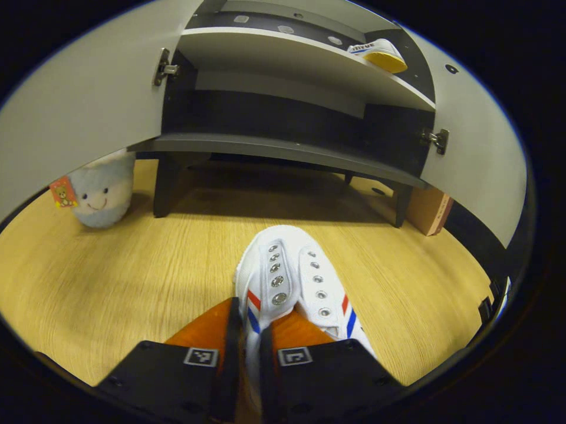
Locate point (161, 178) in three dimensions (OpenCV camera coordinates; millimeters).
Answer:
(-158, -52, 209)

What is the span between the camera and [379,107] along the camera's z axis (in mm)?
378

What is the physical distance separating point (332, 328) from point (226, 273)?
0.412 feet

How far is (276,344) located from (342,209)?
345 mm

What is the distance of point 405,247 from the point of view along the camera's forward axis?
0.313 metres

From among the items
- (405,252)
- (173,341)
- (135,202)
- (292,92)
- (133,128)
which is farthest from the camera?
(292,92)

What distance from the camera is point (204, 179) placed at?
0.364 m

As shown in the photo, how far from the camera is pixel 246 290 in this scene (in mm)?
130

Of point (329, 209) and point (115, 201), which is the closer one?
point (115, 201)

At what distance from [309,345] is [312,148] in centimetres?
26.6

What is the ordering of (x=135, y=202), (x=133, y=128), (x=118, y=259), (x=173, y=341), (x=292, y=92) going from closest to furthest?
(x=173, y=341) < (x=133, y=128) < (x=118, y=259) < (x=135, y=202) < (x=292, y=92)

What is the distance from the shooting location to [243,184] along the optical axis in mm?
378

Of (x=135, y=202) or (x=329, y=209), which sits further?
(x=329, y=209)

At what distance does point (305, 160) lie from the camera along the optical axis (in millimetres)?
228

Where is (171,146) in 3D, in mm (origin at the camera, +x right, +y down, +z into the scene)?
(-116, -82, 165)

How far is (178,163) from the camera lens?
21.6cm

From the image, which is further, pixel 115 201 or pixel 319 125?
pixel 319 125

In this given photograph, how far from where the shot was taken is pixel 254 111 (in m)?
0.424

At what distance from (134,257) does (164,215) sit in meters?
0.092

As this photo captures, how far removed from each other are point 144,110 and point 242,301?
0.214 meters

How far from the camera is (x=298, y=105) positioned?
1.403 feet

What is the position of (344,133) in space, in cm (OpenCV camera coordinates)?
(19.8, -26.7, 51.3)

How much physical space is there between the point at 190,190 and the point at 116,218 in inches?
6.03
